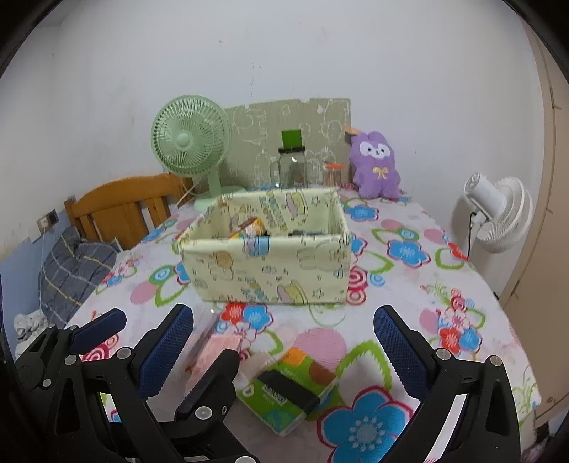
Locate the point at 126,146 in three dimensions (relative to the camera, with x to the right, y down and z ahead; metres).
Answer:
(-0.630, -0.393, 0.653)

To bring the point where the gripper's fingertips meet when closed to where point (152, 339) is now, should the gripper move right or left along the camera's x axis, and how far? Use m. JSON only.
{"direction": "left", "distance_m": 0.056}

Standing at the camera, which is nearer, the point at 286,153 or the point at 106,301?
the point at 106,301

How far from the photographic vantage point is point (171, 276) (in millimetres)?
337

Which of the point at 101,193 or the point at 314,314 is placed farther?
the point at 101,193

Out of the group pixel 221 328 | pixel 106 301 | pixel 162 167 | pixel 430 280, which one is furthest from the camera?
pixel 162 167

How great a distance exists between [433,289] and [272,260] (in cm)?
22.5

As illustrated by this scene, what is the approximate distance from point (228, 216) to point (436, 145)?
70.4cm

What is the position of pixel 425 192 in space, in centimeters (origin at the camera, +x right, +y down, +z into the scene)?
(50.6, -18.4, 64.5)

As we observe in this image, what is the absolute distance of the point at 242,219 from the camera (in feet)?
1.20

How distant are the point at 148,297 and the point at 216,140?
1.196ft

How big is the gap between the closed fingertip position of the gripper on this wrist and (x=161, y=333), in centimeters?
7.4

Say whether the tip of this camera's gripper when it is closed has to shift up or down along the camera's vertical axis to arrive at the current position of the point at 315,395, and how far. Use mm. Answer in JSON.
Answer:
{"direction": "down", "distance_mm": 85}

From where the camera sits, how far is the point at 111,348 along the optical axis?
203 millimetres

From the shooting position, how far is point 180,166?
477 mm

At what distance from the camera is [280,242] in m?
0.21

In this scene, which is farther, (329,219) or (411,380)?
(329,219)

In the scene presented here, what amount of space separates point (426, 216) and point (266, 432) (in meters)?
0.51

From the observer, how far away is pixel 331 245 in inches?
8.19

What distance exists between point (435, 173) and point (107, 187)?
1.33 metres

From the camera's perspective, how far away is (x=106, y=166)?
69.7cm

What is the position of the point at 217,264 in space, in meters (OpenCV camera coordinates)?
(-0.072, 0.022, 0.233)

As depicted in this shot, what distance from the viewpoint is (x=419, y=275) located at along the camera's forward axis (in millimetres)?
275

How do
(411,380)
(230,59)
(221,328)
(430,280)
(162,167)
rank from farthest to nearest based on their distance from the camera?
(162,167)
(230,59)
(430,280)
(221,328)
(411,380)

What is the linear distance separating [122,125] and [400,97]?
1.02 m

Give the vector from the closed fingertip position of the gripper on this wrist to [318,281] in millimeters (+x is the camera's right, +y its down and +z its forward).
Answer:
(38, 5, 106)

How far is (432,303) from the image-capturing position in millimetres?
228
